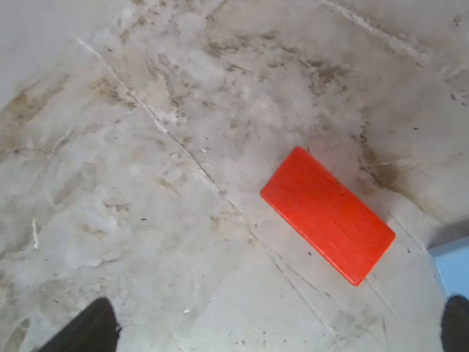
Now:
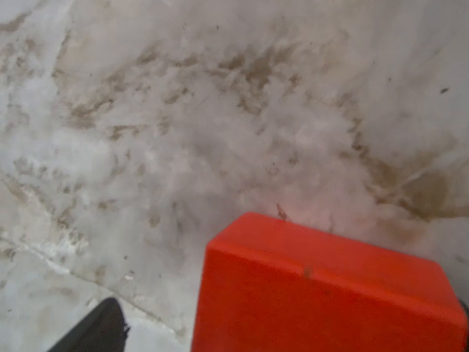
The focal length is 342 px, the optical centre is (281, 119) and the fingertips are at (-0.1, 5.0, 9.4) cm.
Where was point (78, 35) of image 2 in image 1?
[231, 4]
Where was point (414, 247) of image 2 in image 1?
[369, 198]
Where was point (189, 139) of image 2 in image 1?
[273, 91]
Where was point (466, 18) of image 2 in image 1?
[440, 99]
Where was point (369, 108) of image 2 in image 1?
[376, 120]
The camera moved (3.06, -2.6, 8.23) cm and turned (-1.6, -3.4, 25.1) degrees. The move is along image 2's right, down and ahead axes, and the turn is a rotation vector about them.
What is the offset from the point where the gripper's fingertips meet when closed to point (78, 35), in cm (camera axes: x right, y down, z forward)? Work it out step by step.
Same point in image 1: (231, 4)
Lens distortion: small
Corrected for the turn = (231, 4) rotated by (1.6, 3.4, -25.1) degrees = (205, 23)
Shift in x = 205 - 78 = 127 px
Pixels from centre = 205 - 281 = -76 px
Depth = (focal length × move right - pixels from centre × move ahead) / shift = (342 × 3.06 - (-76) × 8.23) / 127 = (1046.52 - (-625.48)) / 127 = 1672 / 127 = 13.2 cm
Right of the camera ≈ -7.8 cm
Down from the camera ≈ -3.0 cm
From the fingertips = (right, down, depth) - fingertips = (-7.8, -3.0, 13.2) - (-0.1, 5.0, 9.4) = (-7.7, -8.0, 3.8) cm
If I closed now, would that point be between the fingertips? no
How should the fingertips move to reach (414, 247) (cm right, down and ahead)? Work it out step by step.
Same point in image 1: (369, 198)
Lens distortion: small
Corrected for the turn = (369, 198) rotated by (1.6, 3.4, -25.1) degrees = (414, 140)
Shift in y = 140 - 247 = -107 px
Pixels from centre = 140 - 119 = 21 px
Depth = (focal length × move down - pixels from centre × move ahead) / shift = (342 × (-2.6) - 21 × 8.23) / (-107) = (-889.2 - 172.83) / (-107) = -1062.03 / (-107) = 9.9 cm
Right of the camera ≈ 3.9 cm
Down from the camera ≈ 3.5 cm
From the fingertips = (right, down, depth) - fingertips = (3.9, 3.5, 9.9) - (-0.1, 5.0, 9.4) = (4.0, -1.5, 0.5) cm
If I closed now, would that point be between the fingertips? maybe
